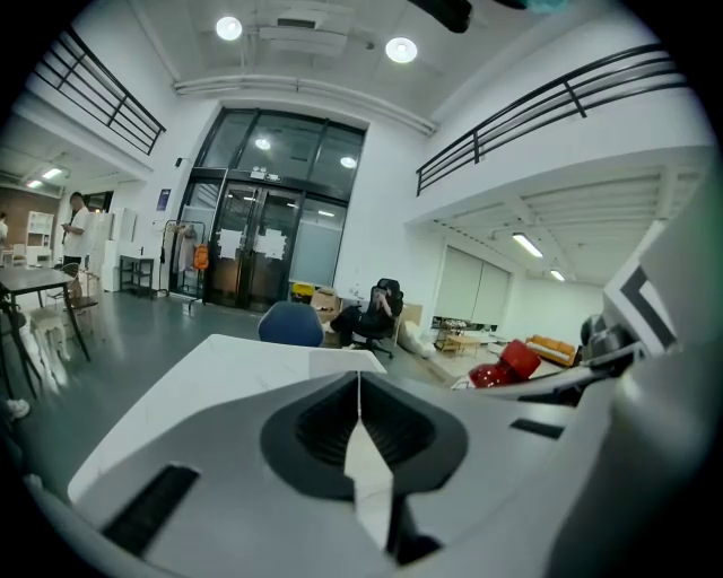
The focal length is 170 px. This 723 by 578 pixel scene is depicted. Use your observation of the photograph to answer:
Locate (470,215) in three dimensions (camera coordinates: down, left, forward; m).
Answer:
(-1.330, -1.961, 2.586)

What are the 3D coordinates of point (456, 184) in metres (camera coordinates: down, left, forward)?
(-1.536, -1.410, 2.062)

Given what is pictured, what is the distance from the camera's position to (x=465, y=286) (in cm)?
411.2

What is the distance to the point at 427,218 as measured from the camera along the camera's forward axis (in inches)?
114.22

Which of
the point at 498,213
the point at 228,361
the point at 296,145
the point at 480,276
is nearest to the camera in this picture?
the point at 228,361

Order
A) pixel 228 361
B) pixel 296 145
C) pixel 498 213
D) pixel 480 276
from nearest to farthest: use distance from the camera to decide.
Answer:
pixel 228 361
pixel 498 213
pixel 296 145
pixel 480 276

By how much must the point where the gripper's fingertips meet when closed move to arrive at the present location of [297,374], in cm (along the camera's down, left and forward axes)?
(21.0, 20.2, 37.1)

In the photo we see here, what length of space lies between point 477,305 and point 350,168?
484.6 cm

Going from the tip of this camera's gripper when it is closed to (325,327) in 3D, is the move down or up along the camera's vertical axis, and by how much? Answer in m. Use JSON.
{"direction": "down", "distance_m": 0.475}

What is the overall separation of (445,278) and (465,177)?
7.959ft

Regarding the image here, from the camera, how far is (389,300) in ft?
7.297

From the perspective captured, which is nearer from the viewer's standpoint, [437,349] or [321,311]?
[321,311]

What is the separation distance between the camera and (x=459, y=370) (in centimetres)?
257.8

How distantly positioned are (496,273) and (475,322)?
169.3cm

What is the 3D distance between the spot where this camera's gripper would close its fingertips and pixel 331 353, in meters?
0.421

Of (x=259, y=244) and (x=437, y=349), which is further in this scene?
(x=437, y=349)

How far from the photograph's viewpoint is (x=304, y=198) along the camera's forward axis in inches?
115.17

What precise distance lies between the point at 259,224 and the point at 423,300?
3676 mm

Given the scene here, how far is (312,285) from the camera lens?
320.6 cm

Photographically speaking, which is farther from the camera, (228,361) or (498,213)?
(498,213)

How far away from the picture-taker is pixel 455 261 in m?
3.896

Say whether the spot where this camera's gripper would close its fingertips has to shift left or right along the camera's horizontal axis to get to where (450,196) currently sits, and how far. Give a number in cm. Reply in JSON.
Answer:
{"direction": "right", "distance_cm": 132.0}

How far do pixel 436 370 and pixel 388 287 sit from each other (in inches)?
59.86

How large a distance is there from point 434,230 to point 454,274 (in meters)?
1.252

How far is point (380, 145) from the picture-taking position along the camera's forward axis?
115.75 inches

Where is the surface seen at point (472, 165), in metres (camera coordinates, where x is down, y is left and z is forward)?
(-1.725, -1.558, 1.797)

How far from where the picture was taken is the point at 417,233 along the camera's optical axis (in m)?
3.419
